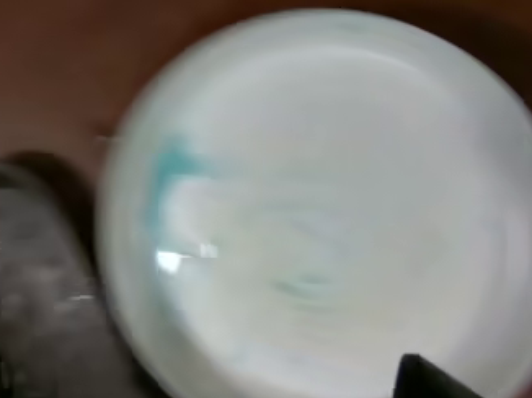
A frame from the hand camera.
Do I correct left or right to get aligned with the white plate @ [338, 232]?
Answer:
right
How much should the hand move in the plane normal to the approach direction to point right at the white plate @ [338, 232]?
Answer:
right: 5.9 centimetres / down: 4.7 centimetres
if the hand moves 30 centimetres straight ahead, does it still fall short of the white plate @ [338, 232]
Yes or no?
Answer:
no
